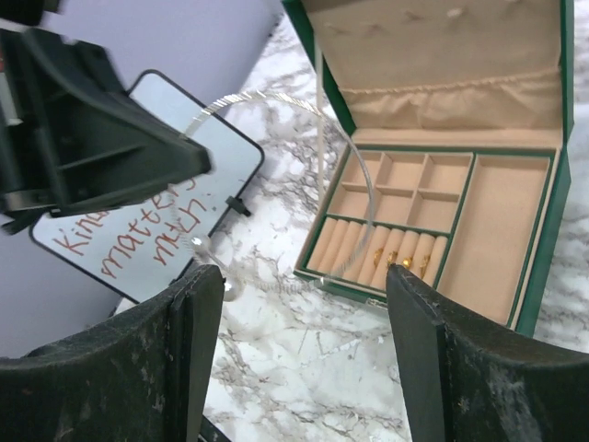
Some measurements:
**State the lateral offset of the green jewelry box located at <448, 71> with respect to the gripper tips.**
My estimate is 4.9 in to the right.

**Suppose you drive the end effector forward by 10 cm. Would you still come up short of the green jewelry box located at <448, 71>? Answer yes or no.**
yes

